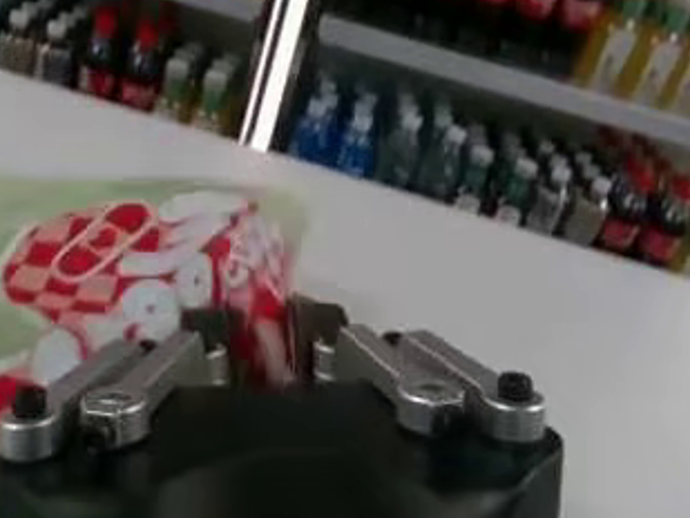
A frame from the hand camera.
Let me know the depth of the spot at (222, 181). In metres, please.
0.415 m
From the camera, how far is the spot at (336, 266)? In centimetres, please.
38.2 cm
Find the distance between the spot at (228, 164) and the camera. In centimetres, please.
43.7 cm
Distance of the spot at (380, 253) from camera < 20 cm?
No
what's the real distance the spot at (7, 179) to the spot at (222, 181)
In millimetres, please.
119 mm
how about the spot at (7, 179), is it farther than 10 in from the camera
Yes
